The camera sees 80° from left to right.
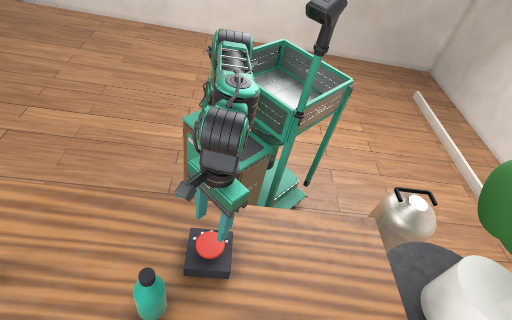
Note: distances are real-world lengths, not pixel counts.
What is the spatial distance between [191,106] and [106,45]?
130.2 centimetres

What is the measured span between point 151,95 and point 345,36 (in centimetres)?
252.3

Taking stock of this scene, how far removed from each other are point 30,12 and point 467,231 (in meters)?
4.745

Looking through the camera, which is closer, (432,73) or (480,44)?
(480,44)

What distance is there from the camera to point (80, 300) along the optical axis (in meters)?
0.717

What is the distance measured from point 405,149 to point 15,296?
292.1 cm

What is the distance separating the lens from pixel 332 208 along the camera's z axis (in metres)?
2.193

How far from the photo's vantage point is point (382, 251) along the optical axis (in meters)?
0.960

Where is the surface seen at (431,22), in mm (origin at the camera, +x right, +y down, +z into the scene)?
(2130, -1669, 3706)

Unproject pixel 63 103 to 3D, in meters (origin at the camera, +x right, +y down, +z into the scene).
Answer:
(-1.551, -0.455, 2.460)

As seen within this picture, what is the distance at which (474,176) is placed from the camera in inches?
102.18

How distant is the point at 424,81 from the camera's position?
154.98 inches

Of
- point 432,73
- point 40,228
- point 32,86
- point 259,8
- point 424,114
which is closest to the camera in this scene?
point 40,228

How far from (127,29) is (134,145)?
193.9cm

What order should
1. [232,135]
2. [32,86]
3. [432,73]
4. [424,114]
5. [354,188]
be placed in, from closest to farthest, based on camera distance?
[232,135] < [354,188] < [32,86] < [424,114] < [432,73]

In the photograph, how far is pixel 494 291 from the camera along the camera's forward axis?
38.49 inches

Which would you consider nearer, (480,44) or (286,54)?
(286,54)

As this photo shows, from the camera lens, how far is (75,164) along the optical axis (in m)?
2.064

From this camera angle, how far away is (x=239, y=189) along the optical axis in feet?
1.813

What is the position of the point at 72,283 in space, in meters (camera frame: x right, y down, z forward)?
(-0.444, 0.299, 0.739)

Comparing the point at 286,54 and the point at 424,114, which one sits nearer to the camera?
the point at 286,54

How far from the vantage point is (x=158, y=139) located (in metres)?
2.367

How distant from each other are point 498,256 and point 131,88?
3.186m
